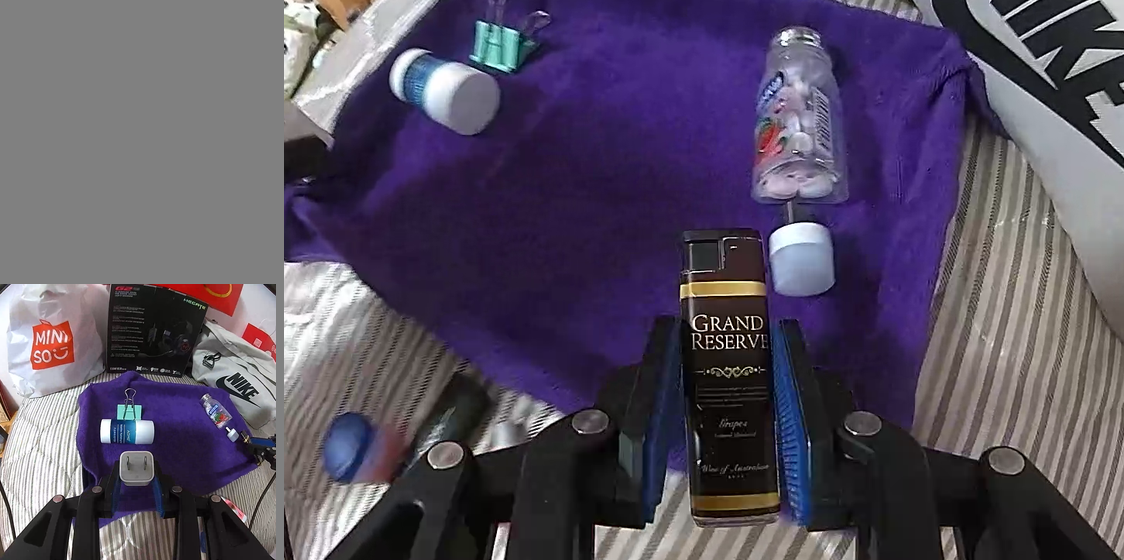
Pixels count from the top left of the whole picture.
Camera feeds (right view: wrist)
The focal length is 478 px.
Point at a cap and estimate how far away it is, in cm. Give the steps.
Pixel: (800, 257)
Edges: (798, 222), (804, 296)
Size in the image = √((804 − 798)² + (296 − 222)²) = 74 px
Actual size ≈ 2.8 cm
Depth = focal length × actual size ÷ size in the image = 478 × 2.8 ÷ 74 = 18.1 cm
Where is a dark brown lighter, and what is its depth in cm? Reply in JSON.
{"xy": [727, 350], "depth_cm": 11.4}
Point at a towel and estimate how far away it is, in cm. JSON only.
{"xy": [578, 189], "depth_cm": 21.7}
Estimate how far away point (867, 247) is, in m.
0.189
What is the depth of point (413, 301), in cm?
18.9
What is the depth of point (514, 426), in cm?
17.0
